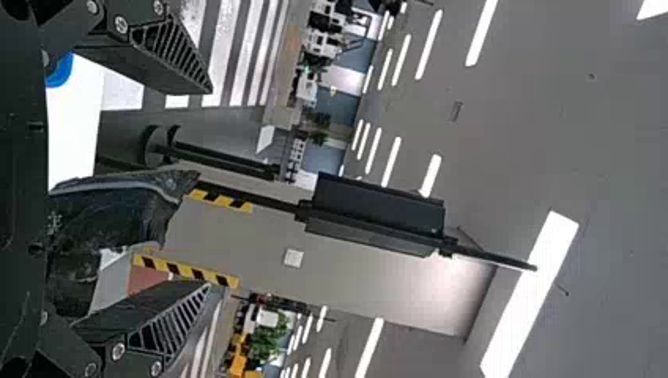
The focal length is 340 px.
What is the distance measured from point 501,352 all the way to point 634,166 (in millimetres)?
1371

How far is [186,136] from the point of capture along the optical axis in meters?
2.754

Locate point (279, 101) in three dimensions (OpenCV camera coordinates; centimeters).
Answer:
(-98.9, -153.9, 612.8)

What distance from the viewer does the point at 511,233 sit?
8.067 feet

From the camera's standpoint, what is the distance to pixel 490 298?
98.22 inches

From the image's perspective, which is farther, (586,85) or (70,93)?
(586,85)

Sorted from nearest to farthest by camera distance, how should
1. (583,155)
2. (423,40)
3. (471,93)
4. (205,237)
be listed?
(583,155)
(205,237)
(471,93)
(423,40)

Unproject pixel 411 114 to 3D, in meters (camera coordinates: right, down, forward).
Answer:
(1.314, -1.242, 5.800)

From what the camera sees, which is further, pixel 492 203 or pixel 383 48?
pixel 383 48

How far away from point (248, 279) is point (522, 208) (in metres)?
2.029

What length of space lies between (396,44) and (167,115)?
25.027 feet

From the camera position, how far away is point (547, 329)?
6.311 feet

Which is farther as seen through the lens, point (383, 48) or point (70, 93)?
point (383, 48)

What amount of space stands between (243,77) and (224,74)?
0.674 metres

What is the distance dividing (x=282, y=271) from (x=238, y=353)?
6911 millimetres

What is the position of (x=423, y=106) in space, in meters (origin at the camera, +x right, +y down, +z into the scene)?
(1.378, -1.263, 5.319)

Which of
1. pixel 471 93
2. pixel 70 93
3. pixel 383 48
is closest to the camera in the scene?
pixel 70 93

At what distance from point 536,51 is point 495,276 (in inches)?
71.57

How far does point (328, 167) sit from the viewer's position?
1010.8cm

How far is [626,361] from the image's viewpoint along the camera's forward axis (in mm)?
1475

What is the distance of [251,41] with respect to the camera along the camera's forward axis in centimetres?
390.8

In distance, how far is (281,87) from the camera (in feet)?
20.019

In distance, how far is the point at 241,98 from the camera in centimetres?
412.6
